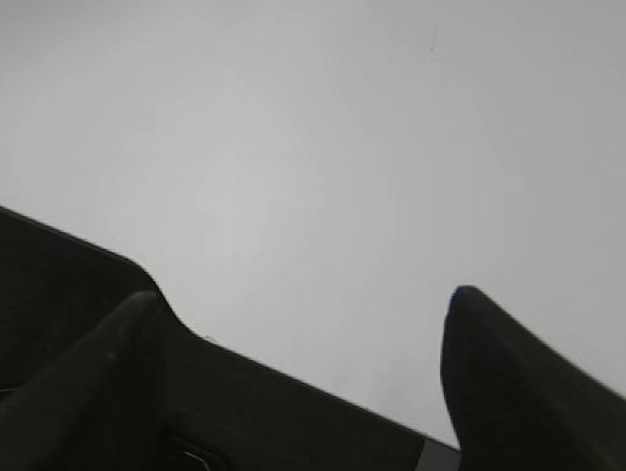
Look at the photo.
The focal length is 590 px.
The z-distance from the camera to the spot at pixel (596, 330) is 311mm.
From the viewpoint of this photo, the spot at pixel (596, 172) is 342mm away.
Going straight from the spot at pixel (122, 219) to the spot at pixel (596, 330) covers 262mm.
From the spot at pixel (596, 172) to the spot at pixel (416, 350) it is 150mm.
